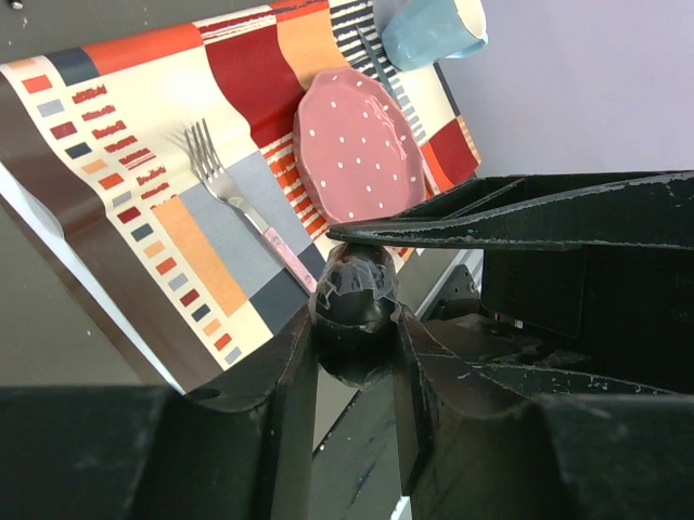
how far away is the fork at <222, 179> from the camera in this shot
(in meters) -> 0.340
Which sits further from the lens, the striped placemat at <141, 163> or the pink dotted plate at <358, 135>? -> pink dotted plate
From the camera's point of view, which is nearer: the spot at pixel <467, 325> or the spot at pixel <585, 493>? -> spot at pixel <585, 493>
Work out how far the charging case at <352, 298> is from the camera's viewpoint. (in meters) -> 0.119
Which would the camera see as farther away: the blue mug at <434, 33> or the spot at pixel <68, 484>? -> blue mug at <434, 33>
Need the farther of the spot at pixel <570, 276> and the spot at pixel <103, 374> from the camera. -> spot at pixel <103, 374>
